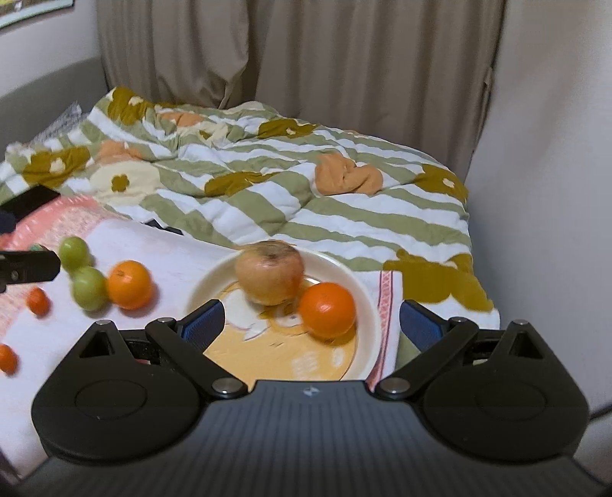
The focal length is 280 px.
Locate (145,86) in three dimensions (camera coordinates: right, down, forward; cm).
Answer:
(-94.1, -85.5, 127.8)

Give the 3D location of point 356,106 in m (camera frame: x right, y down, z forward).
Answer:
(0.222, -0.612, 1.244)

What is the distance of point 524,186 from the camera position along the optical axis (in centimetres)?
66.0

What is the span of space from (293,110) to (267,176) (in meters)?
0.689

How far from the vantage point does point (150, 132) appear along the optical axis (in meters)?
0.945

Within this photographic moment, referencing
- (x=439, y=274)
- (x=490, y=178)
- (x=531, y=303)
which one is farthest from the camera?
(x=490, y=178)

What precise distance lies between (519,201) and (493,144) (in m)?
0.336

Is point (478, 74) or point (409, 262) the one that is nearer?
point (409, 262)

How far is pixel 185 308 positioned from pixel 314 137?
3.094 ft

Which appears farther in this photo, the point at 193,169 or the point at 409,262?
the point at 193,169

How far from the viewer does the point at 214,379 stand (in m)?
0.059

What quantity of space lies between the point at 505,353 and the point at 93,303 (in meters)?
0.361

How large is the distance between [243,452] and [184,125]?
3.981 feet

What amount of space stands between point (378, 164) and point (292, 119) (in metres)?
0.495

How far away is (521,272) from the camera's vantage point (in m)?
0.619

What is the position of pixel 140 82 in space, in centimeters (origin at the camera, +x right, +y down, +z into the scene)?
(-98.2, -88.7, 126.9)

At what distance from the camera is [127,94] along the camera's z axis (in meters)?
0.988

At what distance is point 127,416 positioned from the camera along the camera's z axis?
0.129 feet

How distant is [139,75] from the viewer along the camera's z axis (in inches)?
48.80

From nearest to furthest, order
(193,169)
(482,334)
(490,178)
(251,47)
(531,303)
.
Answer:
(482,334)
(531,303)
(193,169)
(490,178)
(251,47)

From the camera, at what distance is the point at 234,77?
113.7cm

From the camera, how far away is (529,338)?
6.7cm

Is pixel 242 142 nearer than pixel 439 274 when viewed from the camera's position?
No
